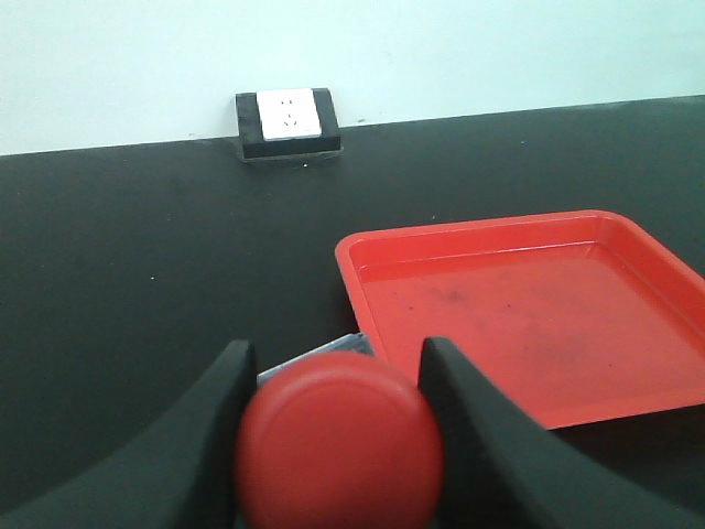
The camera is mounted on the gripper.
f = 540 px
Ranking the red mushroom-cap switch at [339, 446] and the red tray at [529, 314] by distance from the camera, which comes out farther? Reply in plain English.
Looks like the red tray.
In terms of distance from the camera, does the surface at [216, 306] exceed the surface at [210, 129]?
No.
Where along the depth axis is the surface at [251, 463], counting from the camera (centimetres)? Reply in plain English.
Maybe 7.2 cm.
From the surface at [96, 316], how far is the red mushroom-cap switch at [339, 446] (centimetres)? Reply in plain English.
Roughly 48.5 cm in a straight line.
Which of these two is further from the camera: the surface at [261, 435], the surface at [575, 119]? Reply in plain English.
The more distant is the surface at [575, 119].
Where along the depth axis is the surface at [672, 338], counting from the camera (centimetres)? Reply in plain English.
48.7 cm, roughly.
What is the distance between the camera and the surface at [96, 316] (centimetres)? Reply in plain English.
Roughly 51.2 cm from the viewpoint.
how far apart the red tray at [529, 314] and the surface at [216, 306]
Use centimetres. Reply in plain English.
approx 29.5 cm
